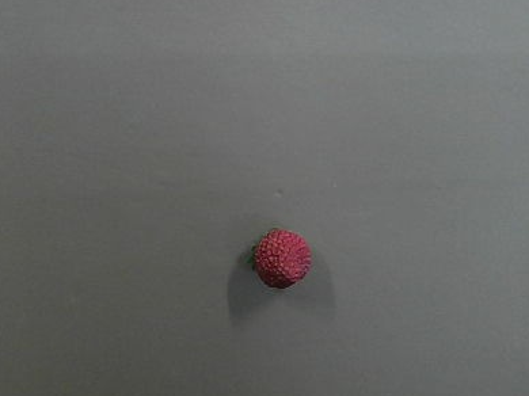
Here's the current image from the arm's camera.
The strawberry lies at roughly 32.3 cm from the camera.
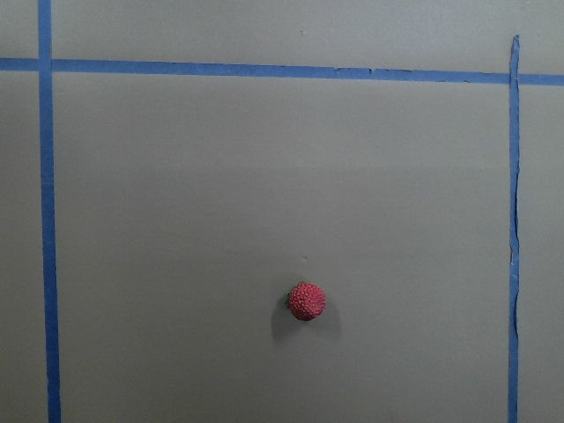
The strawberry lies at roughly 32.2 cm from the camera.
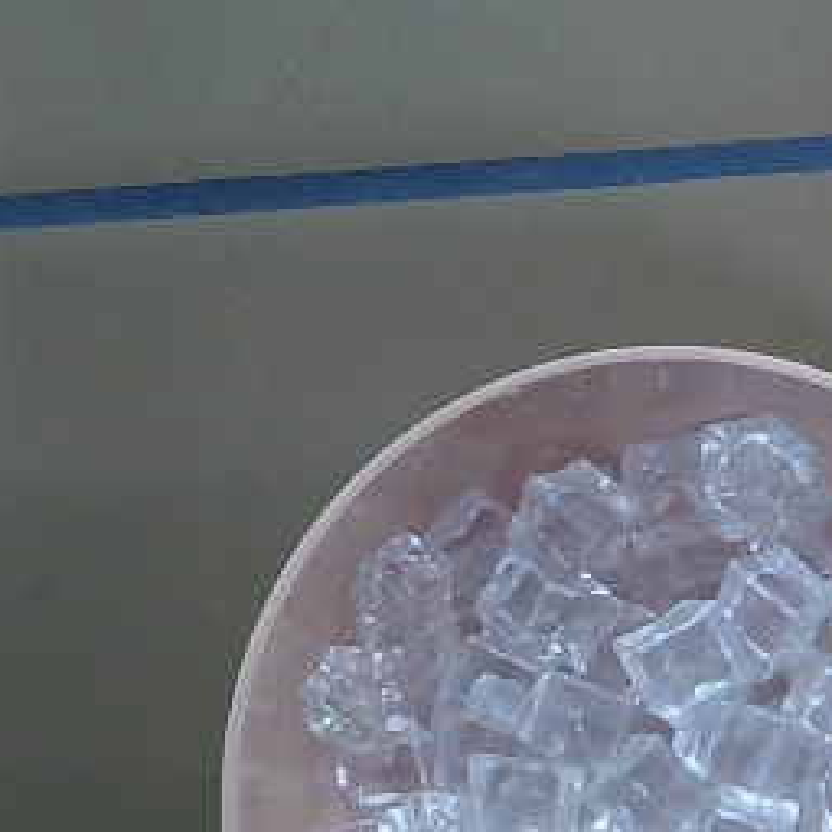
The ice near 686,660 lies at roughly 37.6 cm from the camera.
